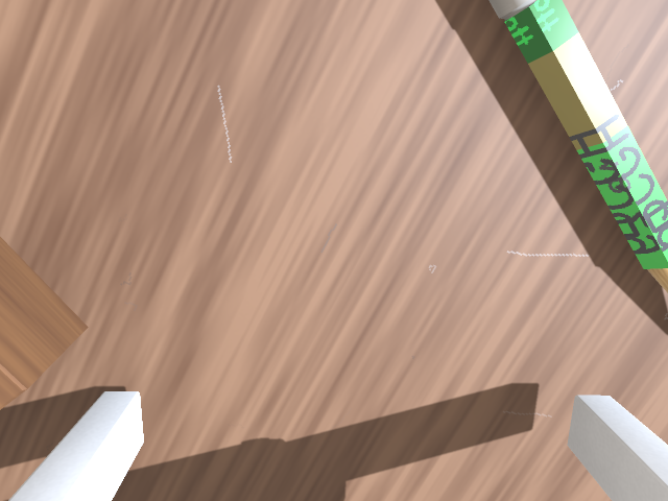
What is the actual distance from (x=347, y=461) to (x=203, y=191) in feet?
0.237

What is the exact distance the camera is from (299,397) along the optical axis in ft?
0.365

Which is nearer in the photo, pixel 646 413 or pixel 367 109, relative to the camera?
pixel 367 109

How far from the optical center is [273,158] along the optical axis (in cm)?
9.7

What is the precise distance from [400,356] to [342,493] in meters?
0.038

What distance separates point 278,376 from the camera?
4.31 inches

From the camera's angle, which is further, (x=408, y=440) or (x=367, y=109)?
(x=408, y=440)

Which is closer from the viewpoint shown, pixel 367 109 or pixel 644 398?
pixel 367 109

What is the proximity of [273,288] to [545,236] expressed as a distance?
0.060 meters

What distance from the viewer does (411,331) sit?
0.361ft

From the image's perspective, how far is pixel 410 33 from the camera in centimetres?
9.4

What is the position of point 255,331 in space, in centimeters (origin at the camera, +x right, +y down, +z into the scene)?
(-1.7, 1.8, 10.6)

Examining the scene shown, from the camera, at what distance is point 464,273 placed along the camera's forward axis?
0.354 ft

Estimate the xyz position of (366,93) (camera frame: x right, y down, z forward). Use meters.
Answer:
(0.006, -0.031, 0.096)

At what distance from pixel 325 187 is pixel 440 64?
0.109ft

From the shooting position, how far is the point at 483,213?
10.5 centimetres

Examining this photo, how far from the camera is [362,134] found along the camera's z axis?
9.8cm
